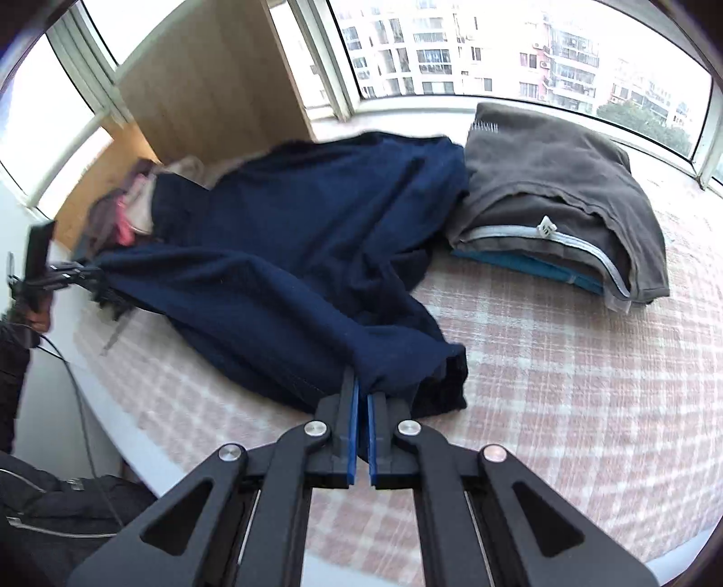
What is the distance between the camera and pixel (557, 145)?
Approximately 26.0 cm
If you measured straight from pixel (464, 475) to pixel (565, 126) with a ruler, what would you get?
Approximately 45.5 cm
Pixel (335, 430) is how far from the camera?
Approximately 8.1 cm
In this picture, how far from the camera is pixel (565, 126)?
Approximately 26.2 cm
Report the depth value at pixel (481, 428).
Approximately 21.7 cm
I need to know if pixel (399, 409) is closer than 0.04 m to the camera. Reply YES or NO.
NO
